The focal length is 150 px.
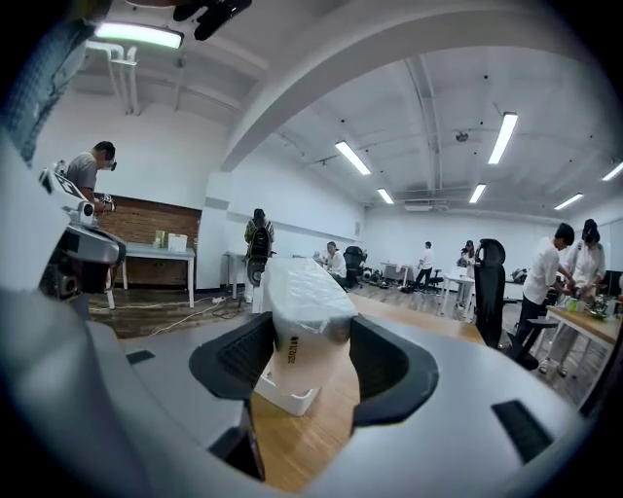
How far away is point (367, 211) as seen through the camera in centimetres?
583.5

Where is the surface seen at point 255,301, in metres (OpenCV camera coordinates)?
(-0.141, 0.136, 0.335)

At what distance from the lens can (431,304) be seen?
112.86 inches

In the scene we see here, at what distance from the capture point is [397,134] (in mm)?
2245

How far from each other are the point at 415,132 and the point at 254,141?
286.7 centimetres

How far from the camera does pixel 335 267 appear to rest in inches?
103.00

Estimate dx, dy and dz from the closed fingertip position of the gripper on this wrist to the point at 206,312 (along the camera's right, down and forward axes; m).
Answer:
(-1.407, 0.842, 1.507)

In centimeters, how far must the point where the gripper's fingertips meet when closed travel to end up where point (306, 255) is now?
388.0

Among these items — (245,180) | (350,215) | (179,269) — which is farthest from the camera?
(350,215)

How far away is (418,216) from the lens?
4551 millimetres

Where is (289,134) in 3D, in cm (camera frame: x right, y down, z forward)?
(-48.7, -233.0, 263.0)

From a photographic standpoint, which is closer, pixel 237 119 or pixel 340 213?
pixel 237 119

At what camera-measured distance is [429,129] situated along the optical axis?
1853mm

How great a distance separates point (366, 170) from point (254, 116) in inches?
96.21

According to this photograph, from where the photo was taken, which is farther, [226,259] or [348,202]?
[348,202]

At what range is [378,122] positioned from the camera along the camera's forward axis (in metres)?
2.081

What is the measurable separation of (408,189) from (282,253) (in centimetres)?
456.3

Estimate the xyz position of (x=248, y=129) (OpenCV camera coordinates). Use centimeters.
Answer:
(-64.9, -117.6, 119.0)

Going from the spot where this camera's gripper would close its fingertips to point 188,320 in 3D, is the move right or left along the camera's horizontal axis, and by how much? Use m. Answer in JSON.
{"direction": "left", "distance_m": 1.481}

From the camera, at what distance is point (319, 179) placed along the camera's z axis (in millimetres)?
3916

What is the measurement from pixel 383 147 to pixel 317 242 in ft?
9.620

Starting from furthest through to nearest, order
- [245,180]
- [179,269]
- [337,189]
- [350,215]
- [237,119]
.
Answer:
[350,215], [337,189], [245,180], [179,269], [237,119]

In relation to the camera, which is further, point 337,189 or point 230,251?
point 337,189

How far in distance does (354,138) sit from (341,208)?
2.314 meters

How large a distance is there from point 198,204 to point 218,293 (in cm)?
156.1

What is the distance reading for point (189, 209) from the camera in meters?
2.014

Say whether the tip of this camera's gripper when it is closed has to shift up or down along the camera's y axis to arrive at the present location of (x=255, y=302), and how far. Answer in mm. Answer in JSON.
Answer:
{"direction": "down", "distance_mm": 87}
